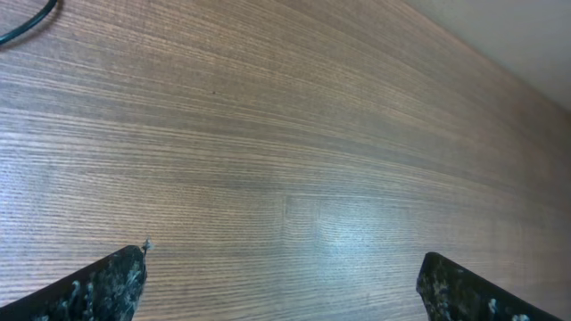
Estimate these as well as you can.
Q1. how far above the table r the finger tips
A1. 13.2 cm

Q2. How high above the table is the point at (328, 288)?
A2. 0.0 cm

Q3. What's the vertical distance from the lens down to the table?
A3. 21.7 cm

